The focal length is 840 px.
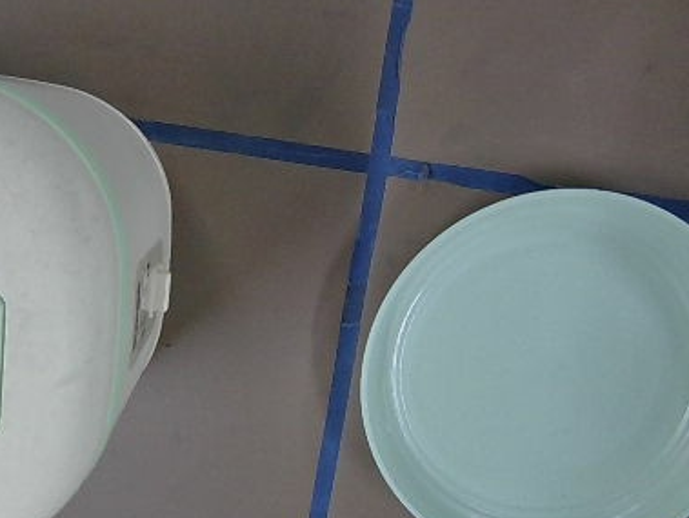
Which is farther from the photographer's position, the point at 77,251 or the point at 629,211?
the point at 629,211

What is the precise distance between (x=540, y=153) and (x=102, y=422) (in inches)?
10.22

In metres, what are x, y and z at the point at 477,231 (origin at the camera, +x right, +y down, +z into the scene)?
(0.066, -0.014, 0.421)

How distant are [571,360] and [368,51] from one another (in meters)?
0.192

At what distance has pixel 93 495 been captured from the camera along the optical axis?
1.511 feet

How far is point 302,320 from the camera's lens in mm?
445

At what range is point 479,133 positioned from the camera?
428mm

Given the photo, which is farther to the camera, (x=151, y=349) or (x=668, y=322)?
(x=668, y=322)

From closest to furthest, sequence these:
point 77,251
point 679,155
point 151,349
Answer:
point 77,251, point 151,349, point 679,155

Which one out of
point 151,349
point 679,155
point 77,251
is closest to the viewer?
point 77,251

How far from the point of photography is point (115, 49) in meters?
0.414

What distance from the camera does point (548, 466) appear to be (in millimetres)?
457

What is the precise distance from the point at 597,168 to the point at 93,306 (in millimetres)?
277

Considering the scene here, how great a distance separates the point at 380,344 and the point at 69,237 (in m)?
0.208

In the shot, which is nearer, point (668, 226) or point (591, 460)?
point (668, 226)

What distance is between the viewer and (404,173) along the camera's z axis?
1.413 feet

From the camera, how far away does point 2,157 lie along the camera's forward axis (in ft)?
0.800

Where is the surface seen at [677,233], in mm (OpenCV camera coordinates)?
(165, -13, 422)

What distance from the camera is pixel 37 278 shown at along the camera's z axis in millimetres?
249

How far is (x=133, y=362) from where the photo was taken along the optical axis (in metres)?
0.324

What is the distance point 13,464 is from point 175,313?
18.5cm

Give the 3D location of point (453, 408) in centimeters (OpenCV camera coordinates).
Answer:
(5.8, 7.9, 44.5)

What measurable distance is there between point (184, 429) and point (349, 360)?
9.8 centimetres
